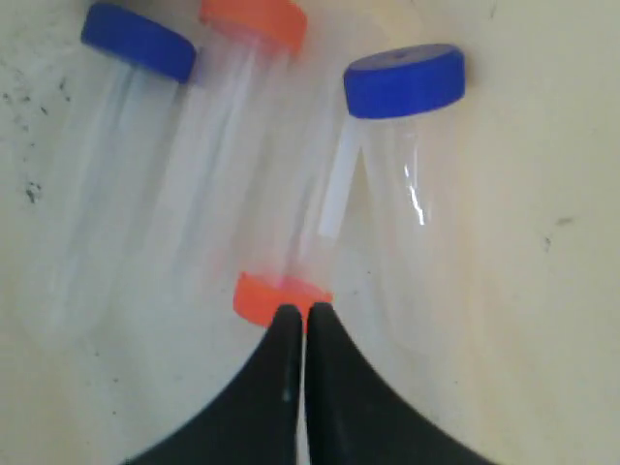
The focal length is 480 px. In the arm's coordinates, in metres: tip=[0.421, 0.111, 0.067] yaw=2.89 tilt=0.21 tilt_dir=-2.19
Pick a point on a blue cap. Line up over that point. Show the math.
Blue cap: pixel (117, 31)
Going straight down, the gripper lands at: (291, 266)
Gap right in the picture ≈ -0.055 m
Gap up in the picture ≈ 0.080 m
Picture right, in the arm's axes = (cos(yaw), sin(yaw)) = (cos(2.89), sin(2.89)) = (-0.969, 0.249)
Picture up, in the arm's axes = (-sin(yaw), cos(yaw)) = (-0.249, -0.969)
Move = gap right × picture right + gap up × picture up = -0.055 × (-0.969, 0.249) + 0.080 × (-0.249, -0.969) = (0.033, -0.091) m
Target = tip + move = (0.421, 0.111) + (0.033, -0.091) = (0.454, 0.020) m
Length of the move = √(0.033² + (-0.091)²) = 0.097 m
Lined up already (within 0.02 m)? 0.097 ≥ 0.02, so no
